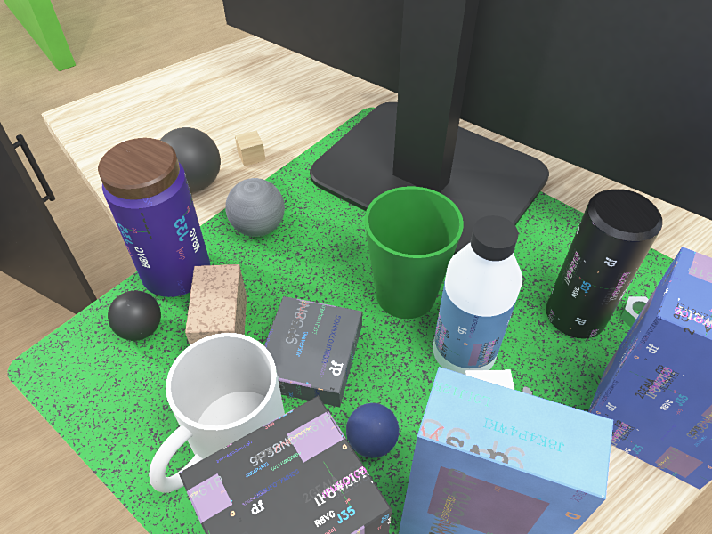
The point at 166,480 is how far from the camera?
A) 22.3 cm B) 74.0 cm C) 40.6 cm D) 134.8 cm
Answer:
C
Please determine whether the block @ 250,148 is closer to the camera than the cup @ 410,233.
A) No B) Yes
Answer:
A
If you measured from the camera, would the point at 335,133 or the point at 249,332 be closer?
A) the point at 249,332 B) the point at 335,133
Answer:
A
